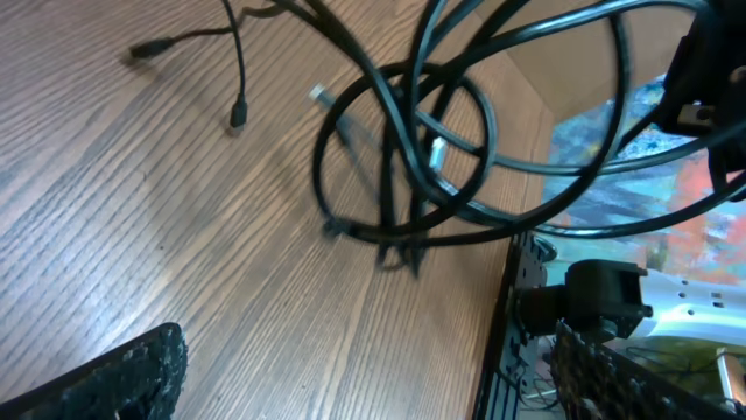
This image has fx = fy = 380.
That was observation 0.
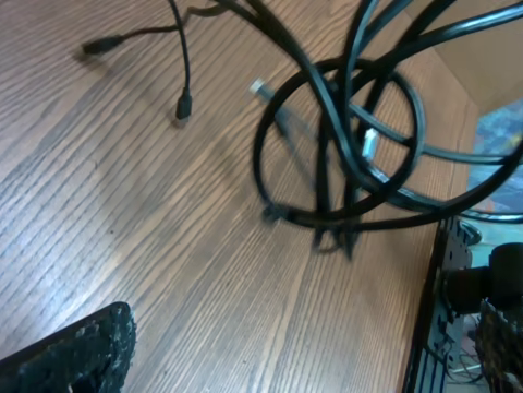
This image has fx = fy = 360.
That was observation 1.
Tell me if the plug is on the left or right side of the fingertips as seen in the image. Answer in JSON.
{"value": "left"}
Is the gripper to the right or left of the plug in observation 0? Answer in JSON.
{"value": "right"}
